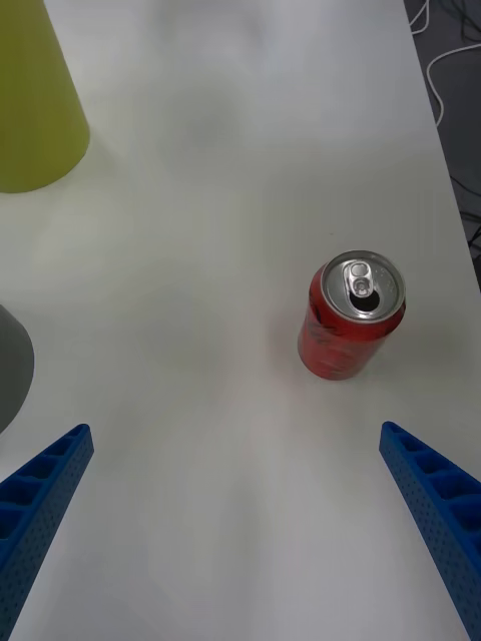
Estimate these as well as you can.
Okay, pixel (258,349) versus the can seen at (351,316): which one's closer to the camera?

can seen at (351,316)

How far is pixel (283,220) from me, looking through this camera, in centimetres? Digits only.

43.2

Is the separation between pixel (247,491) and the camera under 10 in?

no

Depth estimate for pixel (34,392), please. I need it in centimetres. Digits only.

36.9

